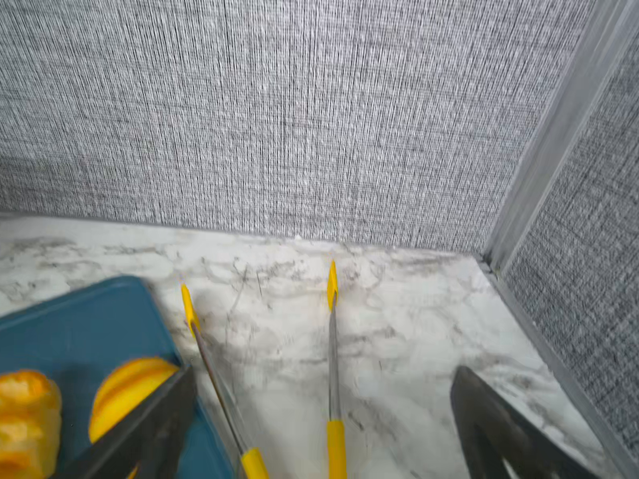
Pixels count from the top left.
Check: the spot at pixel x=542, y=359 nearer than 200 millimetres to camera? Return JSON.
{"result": false}
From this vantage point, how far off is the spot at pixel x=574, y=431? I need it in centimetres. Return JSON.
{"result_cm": 25.4}
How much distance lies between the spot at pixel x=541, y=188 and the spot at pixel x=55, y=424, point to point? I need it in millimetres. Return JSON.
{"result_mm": 610}
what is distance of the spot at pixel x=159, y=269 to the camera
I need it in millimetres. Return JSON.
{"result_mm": 398}
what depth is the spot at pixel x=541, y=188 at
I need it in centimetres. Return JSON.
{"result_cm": 39.7}
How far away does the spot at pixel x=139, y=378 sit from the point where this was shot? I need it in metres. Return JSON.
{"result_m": 0.221}
